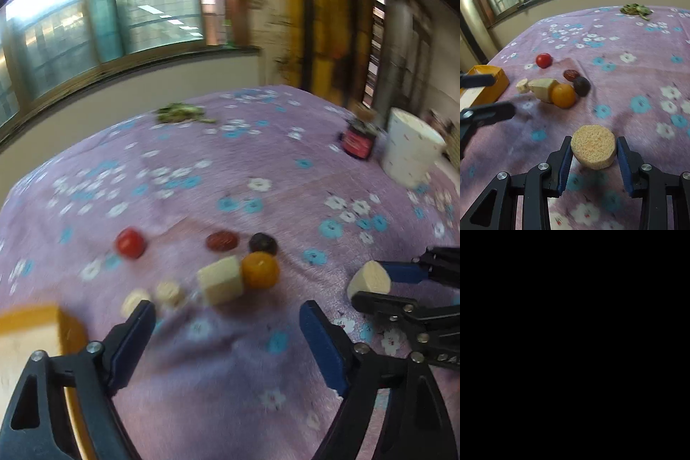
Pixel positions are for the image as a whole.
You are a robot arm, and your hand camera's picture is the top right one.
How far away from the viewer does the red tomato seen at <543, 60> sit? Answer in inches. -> About 10.1 inches.
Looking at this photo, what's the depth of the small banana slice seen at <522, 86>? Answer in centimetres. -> About 22.5 centimetres.
